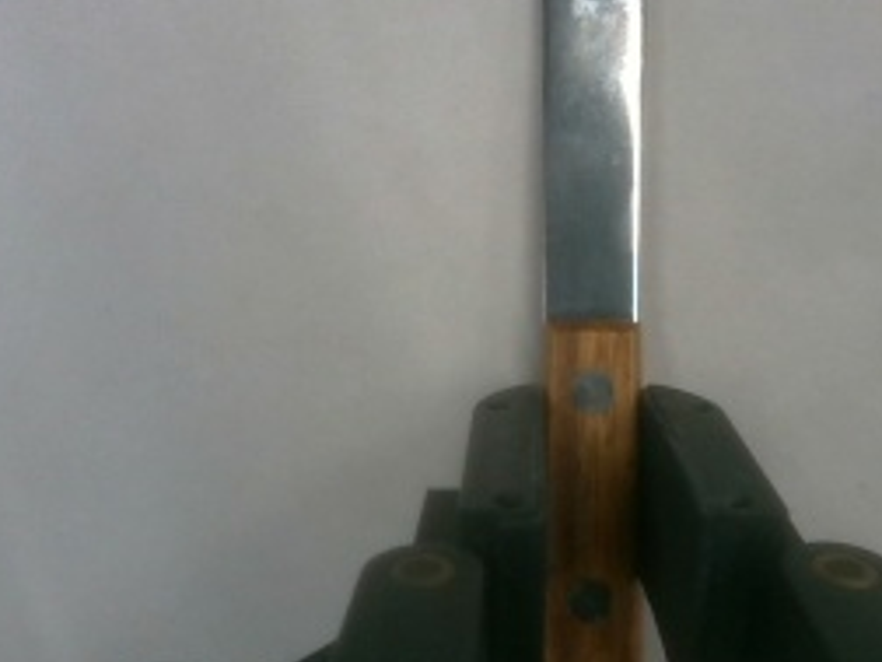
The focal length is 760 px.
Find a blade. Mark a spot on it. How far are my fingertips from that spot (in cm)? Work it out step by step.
Where the fingertips would meet: pixel (584, 440), depth: about 11.2 cm
Blade: pixel (579, 197), depth: about 9.3 cm
Ahead = object depth - fingertip depth = 9.3 - 11.2 = -1.9 cm
Right of the fingertips: about -0.2 cm
Down from the fingertips: about -3.1 cm
Distance = sqrt(ahead^2 + right^2 + down^2) = sqrt((-1.9)^2 + (-0.2)^2 + (-3.1)^2) = 3.6 cm
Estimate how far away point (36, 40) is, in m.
0.110
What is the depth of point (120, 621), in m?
0.112
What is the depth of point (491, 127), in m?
0.113
